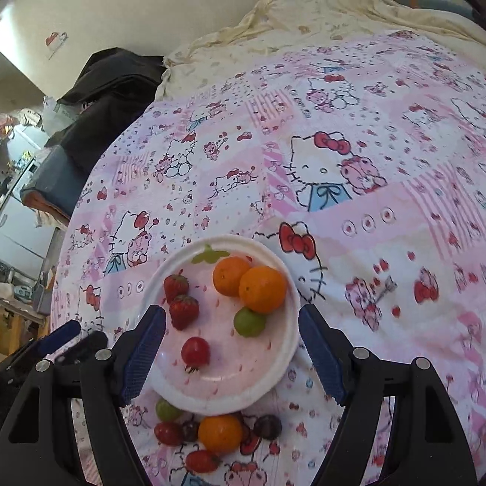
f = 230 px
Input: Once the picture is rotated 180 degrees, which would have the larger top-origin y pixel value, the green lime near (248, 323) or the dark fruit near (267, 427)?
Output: the green lime
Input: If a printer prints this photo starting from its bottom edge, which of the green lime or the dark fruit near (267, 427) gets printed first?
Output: the dark fruit
